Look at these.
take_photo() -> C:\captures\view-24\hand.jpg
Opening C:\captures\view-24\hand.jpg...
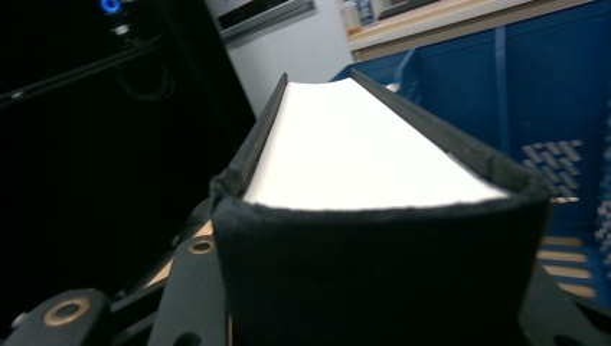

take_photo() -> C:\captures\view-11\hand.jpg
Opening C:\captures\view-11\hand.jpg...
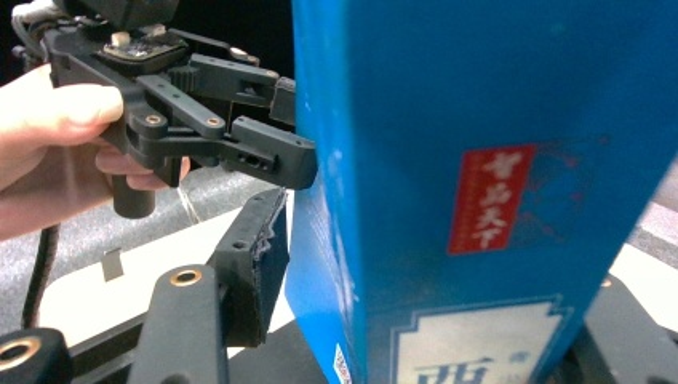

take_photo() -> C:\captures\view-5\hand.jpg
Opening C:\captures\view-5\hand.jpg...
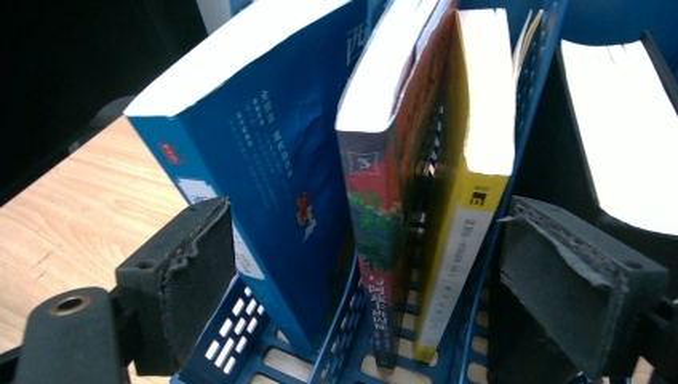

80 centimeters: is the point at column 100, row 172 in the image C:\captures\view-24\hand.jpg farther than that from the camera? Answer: Yes
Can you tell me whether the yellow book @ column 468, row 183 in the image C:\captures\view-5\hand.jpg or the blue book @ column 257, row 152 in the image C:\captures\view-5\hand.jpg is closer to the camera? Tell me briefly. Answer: Going with the yellow book.
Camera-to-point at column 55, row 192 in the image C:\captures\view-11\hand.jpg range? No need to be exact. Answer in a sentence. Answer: The point at column 55, row 192 in the image C:\captures\view-11\hand.jpg sits about 20 centimeters away.
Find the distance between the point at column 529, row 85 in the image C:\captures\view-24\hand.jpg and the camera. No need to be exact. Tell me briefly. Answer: Roughly 32 centimeters from the viewpoint.
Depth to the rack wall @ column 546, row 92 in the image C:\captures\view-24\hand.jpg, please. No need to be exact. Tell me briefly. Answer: Around 31 centimeters.
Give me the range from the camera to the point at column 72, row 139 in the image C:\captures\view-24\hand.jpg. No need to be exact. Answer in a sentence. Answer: It's roughly 128 centimeters from the lens.
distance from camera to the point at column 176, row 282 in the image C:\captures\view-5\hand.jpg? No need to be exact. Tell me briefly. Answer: Somewhere near 7 centimeters.
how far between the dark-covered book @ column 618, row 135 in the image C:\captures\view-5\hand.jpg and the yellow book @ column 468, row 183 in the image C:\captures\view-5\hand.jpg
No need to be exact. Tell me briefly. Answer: Somewhere around 8 centimeters.
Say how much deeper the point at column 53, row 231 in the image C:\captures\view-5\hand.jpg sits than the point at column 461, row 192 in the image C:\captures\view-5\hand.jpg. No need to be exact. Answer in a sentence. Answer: The gap is 31 centimeters.
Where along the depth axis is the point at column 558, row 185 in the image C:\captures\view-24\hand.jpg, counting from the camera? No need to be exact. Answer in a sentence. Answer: It's 36 centimeters away.
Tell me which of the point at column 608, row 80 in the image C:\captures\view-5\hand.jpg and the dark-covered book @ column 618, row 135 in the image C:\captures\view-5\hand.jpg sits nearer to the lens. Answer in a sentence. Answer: The dark-covered book @ column 618, row 135 in the image C:\captures\view-5\hand.jpg is closer.
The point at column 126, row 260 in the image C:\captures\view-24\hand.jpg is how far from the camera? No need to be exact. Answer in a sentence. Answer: It's roughly 151 centimeters from the lens.
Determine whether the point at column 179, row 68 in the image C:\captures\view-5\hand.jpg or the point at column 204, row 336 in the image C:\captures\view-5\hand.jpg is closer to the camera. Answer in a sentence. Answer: The point at column 179, row 68 in the image C:\captures\view-5\hand.jpg is nearer.
